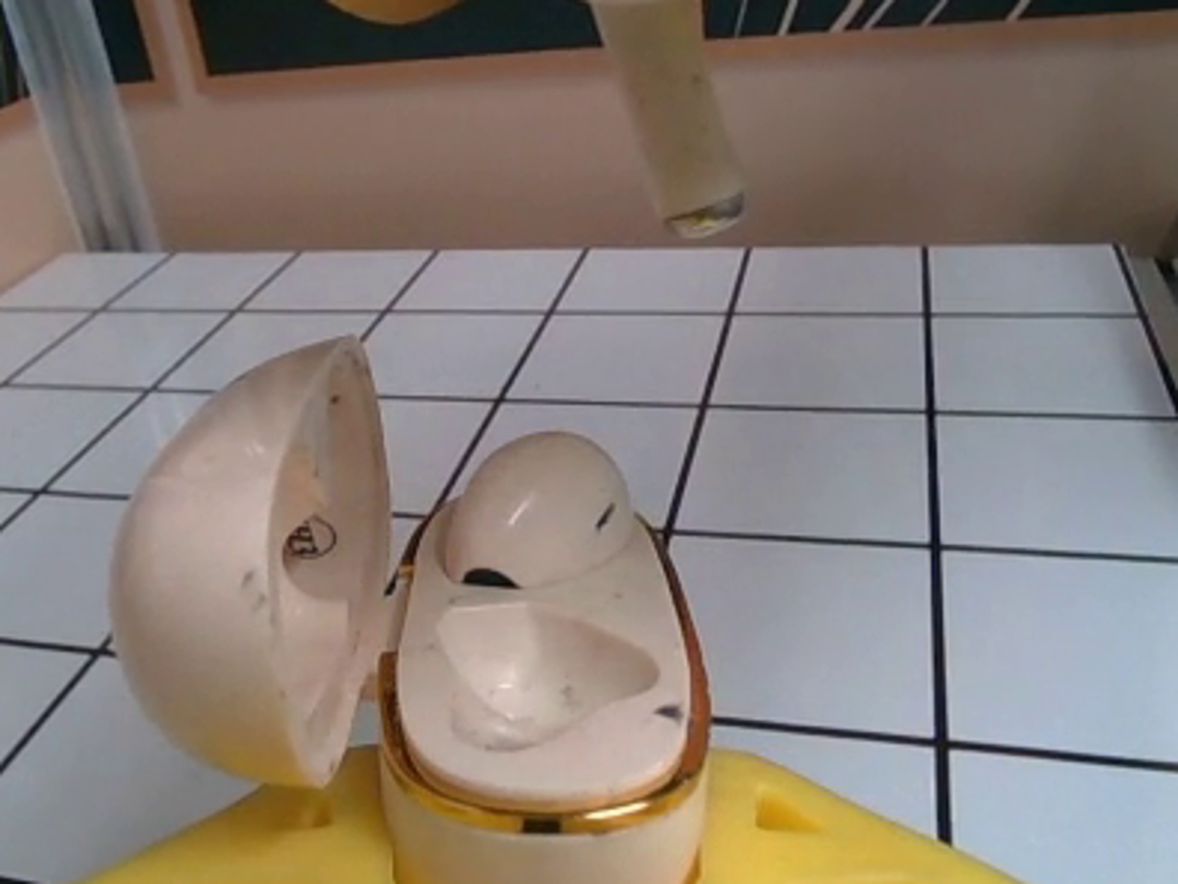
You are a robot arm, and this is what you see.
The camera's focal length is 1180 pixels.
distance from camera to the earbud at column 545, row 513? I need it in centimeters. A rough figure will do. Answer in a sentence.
From where the picture was taken, the earbud at column 545, row 513 is about 9 cm away.
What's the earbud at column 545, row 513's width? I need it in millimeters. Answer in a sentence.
The physical width of the earbud at column 545, row 513 comes out to 16 mm.
